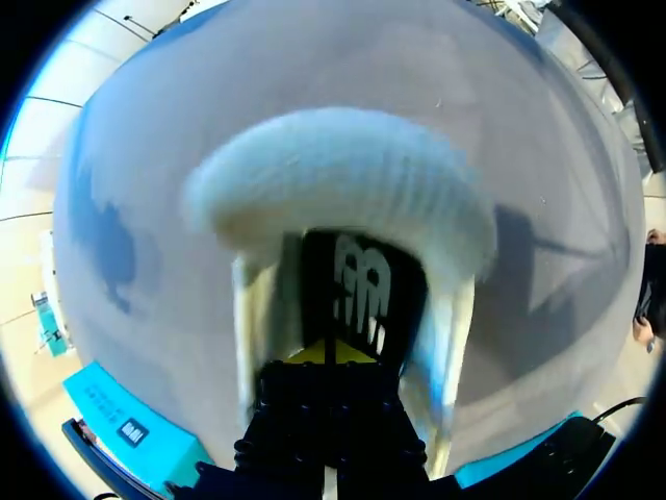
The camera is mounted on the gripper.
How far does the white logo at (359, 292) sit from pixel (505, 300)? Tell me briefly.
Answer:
I'd say 12.9 centimetres.
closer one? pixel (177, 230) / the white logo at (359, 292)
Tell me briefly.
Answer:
The closer one is the white logo at (359, 292).
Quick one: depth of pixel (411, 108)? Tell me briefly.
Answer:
The depth is 12.1 centimetres.
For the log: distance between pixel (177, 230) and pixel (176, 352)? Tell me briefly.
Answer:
About 13.0 centimetres.
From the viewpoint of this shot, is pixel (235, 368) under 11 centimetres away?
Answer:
nope
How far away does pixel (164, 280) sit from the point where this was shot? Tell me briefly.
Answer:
16.2 centimetres from the camera.
